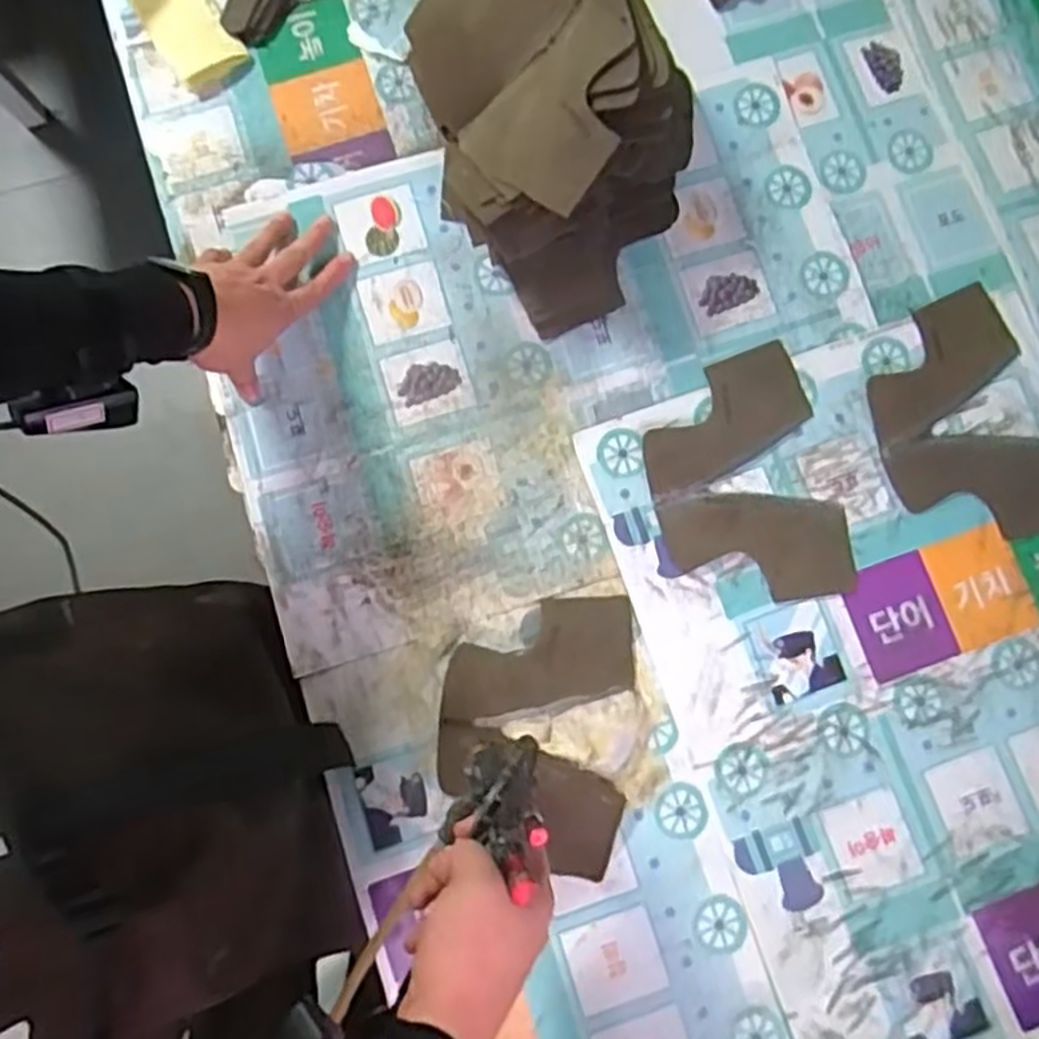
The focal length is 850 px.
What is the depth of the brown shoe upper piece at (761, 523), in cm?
65.1
